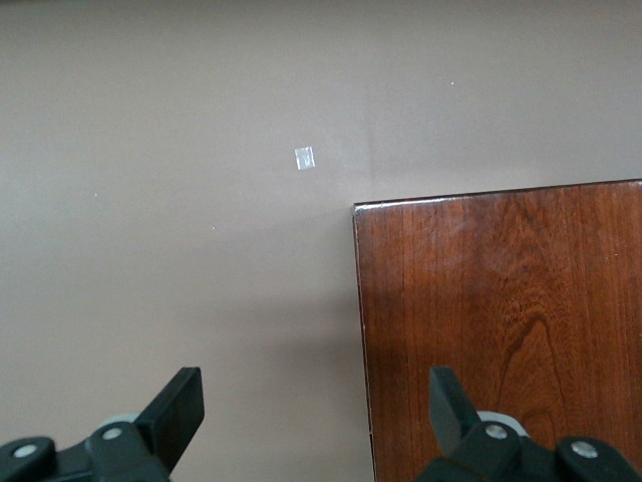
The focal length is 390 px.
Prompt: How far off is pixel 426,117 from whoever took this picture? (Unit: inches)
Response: Approx. 21.1 inches

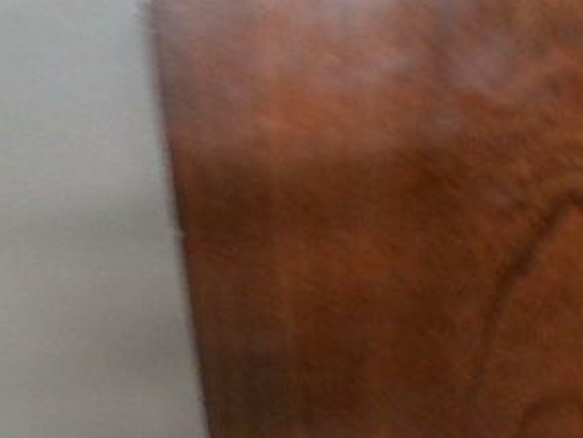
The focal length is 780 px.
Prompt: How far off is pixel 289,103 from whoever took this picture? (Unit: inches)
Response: Approx. 11.8 inches

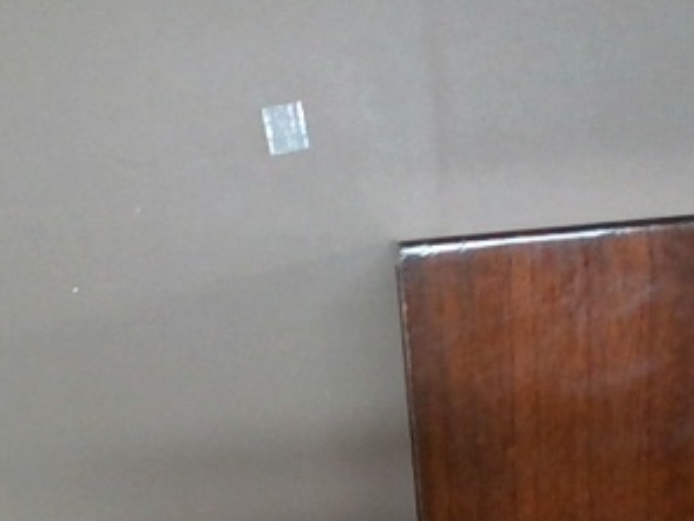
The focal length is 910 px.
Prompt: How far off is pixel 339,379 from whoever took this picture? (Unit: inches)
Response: Approx. 22.0 inches

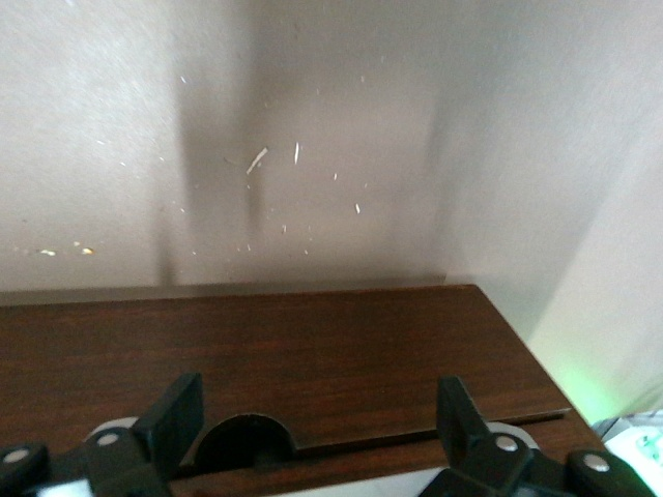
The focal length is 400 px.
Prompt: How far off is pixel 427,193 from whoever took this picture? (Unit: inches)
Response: Approx. 9.4 inches

